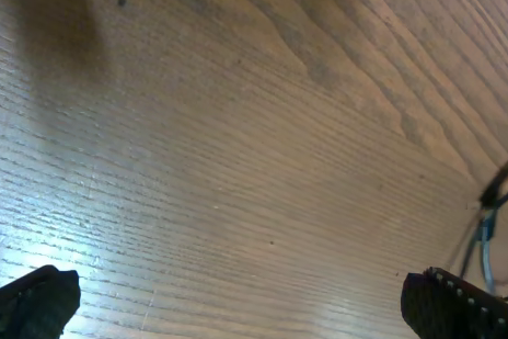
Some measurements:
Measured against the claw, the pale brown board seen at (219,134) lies left.
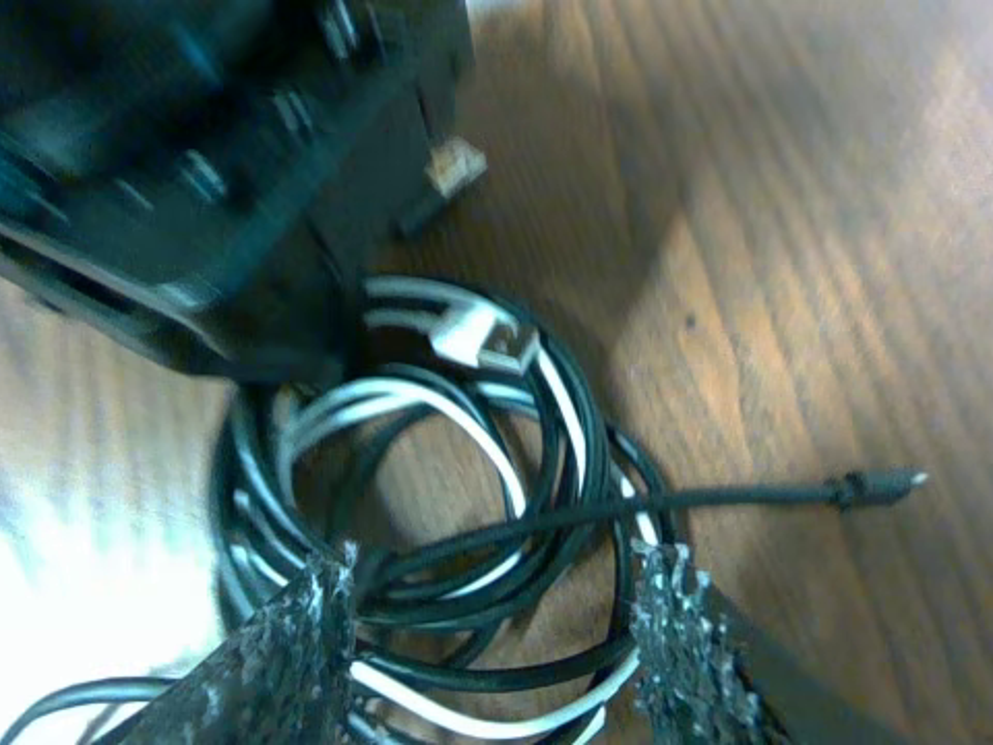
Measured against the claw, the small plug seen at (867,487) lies right.
